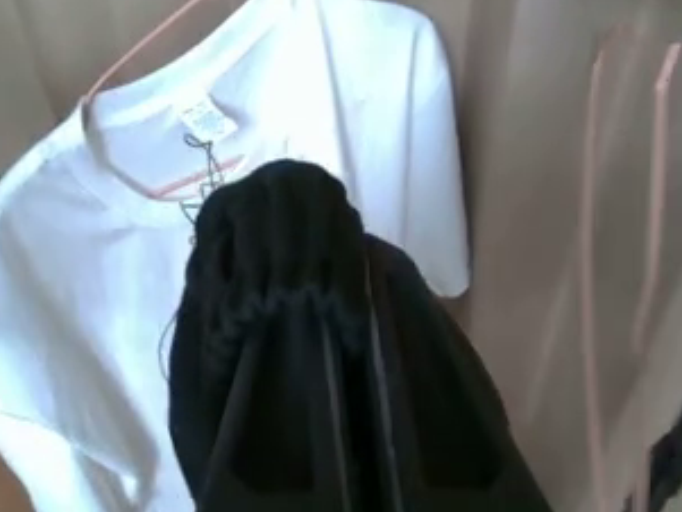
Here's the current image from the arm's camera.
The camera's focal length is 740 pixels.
I want the one farther from the camera, the spot at pixel (449, 270) or the spot at pixel (345, 19).
[A] the spot at pixel (449, 270) [B] the spot at pixel (345, 19)

[A] the spot at pixel (449, 270)

Kindly provide the distance between the spot at pixel (345, 19) and the spot at pixel (252, 32).
[A] 0.082 m [B] 0.644 m [C] 0.163 m [D] 0.324 m

[A] 0.082 m

How far from the camera would you say the spot at pixel (46, 35) is?
[A] 1.690 m [B] 0.922 m [C] 3.096 m

[B] 0.922 m

Say how far the spot at pixel (635, 71) is from the spot at pixel (587, 501).
[A] 0.575 m [B] 0.925 m [C] 1.487 m

[A] 0.575 m

Give the depth of the spot at pixel (587, 501) relative to the camera.
[A] 3.861 m [B] 0.467 m [C] 1.909 m [D] 0.944 m

[D] 0.944 m

Depth estimate for the spot at pixel (252, 32), please.
[A] 0.954 m [B] 1.740 m [C] 0.523 m

[C] 0.523 m

